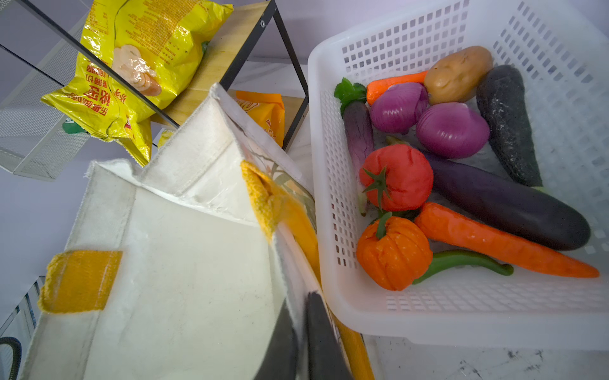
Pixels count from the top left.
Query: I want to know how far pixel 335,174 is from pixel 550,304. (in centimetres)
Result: Roughly 19.4 centimetres
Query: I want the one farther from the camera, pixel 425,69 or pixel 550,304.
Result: Pixel 425,69
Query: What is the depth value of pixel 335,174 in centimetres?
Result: Roughly 25.9 centimetres
